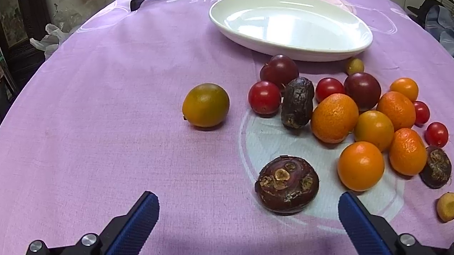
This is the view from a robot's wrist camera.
Q1. Quick one: depth of the white oval plate located at (299, 27) (mm)?
A1. 324 mm

Q2. What's the minimum gripper opening that fits around the dark brown fruit located at (287, 183) (mm)?
A2. 41 mm

Q3. Does the yellow-green fruit located at (206, 105) fit in 28 mm of space side to side? Reply YES or NO.
A3. NO

Q4. How far off is the dark brown fruit located at (287, 183) from the yellow-green fruit located at (206, 105) (mm)?
A4. 89 mm

